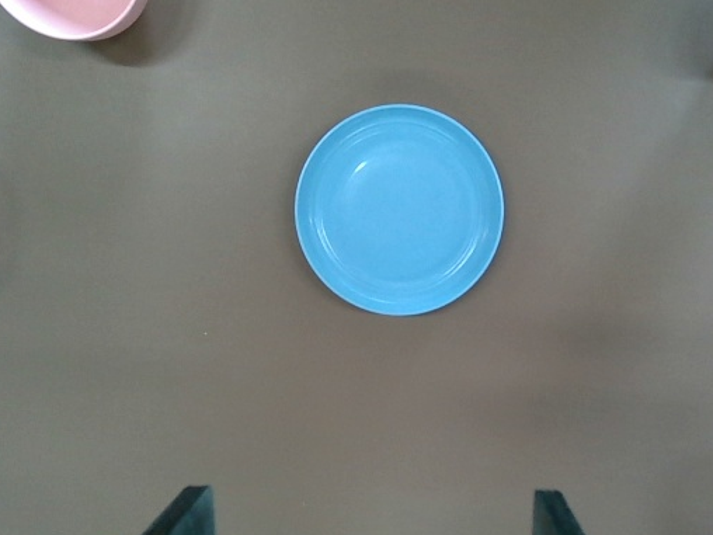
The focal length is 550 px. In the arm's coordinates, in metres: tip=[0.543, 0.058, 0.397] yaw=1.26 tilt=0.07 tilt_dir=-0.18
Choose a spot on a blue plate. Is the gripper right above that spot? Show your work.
Blue plate: pixel (400, 205)
Going straight down, the gripper lands at: (396, 292)
Offset right in the picture: about 0.005 m
Offset up in the picture: about 0.086 m
Picture right, in the arm's axes = (cos(yaw), sin(yaw)) = (cos(1.26), sin(1.26)) = (0.306, 0.952)
Picture up, in the arm's axes = (-sin(yaw), cos(yaw)) = (-0.952, 0.306)
Move = offset right * picture right + offset up * picture up = 0.005 * (0.306, 0.952) + 0.086 * (-0.952, 0.306) = (-0.080, 0.031) m
New position = tip + move = (0.543, 0.058) + (-0.080, 0.031) = (0.463, 0.089) m
Distance to move = sqrt((-0.080)^2 + 0.031^2) = 0.086 m
Lined up (within 0.02 m)? 0.086 >= 0.02, so no
